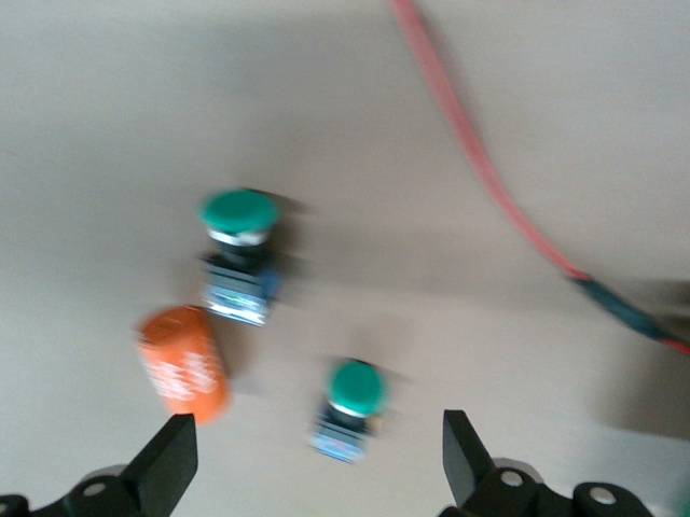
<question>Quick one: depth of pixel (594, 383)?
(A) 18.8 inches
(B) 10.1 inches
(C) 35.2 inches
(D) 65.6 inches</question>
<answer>(B) 10.1 inches</answer>
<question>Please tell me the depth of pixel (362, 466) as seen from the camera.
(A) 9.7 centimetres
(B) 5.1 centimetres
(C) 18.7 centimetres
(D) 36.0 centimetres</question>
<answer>(D) 36.0 centimetres</answer>
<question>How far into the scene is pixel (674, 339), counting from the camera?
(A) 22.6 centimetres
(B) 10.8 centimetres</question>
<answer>(A) 22.6 centimetres</answer>
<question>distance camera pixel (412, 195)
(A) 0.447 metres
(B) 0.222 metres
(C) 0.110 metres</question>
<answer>(B) 0.222 metres</answer>
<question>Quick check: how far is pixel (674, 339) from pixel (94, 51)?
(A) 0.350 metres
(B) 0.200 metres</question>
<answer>(A) 0.350 metres</answer>
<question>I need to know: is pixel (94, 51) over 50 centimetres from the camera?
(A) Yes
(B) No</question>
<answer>(B) No</answer>
